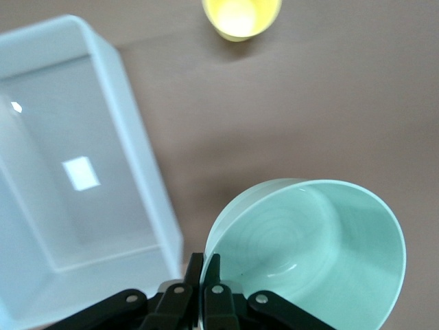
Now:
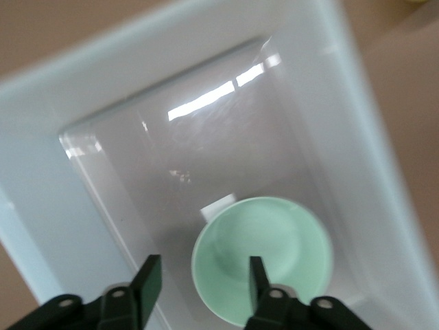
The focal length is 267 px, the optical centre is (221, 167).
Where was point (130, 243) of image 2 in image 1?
[13, 174]
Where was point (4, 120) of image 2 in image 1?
out of view
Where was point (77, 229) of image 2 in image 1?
out of view
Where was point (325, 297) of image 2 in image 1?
on the gripper
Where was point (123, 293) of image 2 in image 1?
on the gripper
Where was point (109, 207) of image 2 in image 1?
out of view
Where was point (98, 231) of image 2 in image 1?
out of view
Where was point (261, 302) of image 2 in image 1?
on the gripper
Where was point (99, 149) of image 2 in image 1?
out of view
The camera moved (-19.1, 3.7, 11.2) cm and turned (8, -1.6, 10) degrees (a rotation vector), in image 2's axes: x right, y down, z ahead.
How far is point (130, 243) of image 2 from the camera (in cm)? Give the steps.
In image 1: (13, 174)
Lens distortion: small
Corrected for the turn = (13, 174) rotated by (-8, 1.6, -10) degrees = (28, 247)
Disparity in x = 28 - 130 = -102 px
Pixels from centre = 28 - 221 = -193 px
Depth = (focal length * move right - pixels from centre * move ahead) / disparity = (267 * (-19.1) - (-193) * 11.2) / (-102) = (-5099.7 - (-2161.6)) / (-102) = -2938.1 / (-102) = 28.8 cm
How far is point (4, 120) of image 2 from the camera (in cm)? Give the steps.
In image 1: out of view, so can't triangulate
Depth by eye ~ 18.3 cm
